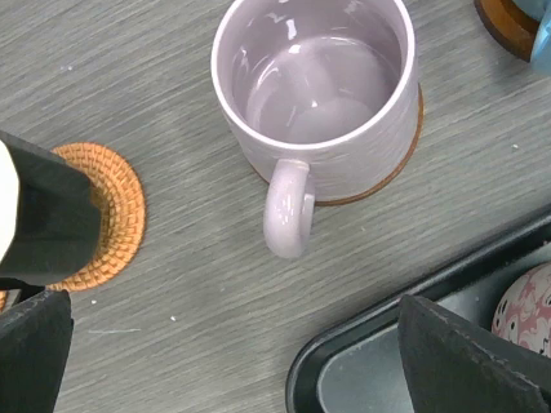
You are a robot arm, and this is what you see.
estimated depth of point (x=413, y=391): 14 cm
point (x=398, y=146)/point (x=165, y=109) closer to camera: point (x=398, y=146)
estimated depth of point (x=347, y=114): 33 cm
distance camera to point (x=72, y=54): 38 cm
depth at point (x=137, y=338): 34 cm
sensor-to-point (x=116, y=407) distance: 34 cm
